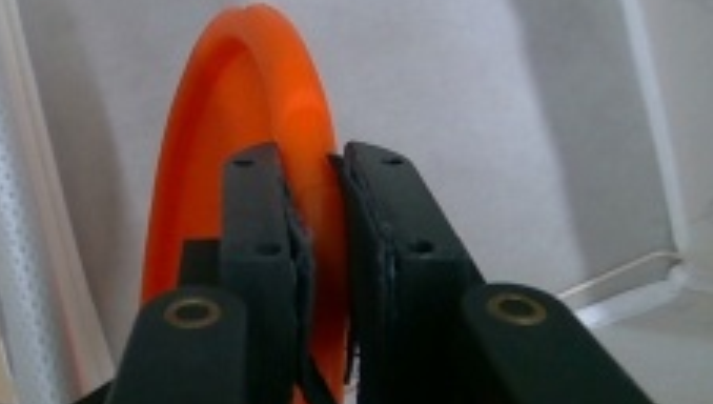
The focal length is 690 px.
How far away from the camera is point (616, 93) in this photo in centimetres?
33.9

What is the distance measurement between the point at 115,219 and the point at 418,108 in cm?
13.7

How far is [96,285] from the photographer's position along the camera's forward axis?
26.3cm

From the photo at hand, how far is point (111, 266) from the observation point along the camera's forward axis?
0.867 feet

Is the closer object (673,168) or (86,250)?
(86,250)

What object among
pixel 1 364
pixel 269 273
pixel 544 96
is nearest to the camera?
pixel 269 273

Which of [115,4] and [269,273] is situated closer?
[269,273]

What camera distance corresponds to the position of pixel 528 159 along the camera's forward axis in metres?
0.33

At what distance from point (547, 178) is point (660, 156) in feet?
0.20

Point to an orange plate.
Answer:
[266,118]

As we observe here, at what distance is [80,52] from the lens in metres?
0.25

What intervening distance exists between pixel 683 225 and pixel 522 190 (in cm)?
8.3

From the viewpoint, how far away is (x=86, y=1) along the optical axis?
10.01 inches

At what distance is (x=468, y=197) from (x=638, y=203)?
0.287 feet

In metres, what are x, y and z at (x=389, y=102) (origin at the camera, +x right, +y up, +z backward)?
(0.013, 0.043, -0.301)

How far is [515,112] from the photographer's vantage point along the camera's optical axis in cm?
32.1

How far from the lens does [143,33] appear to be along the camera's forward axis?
0.26 meters

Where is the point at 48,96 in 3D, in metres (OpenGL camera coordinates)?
(-0.120, 0.041, -0.251)
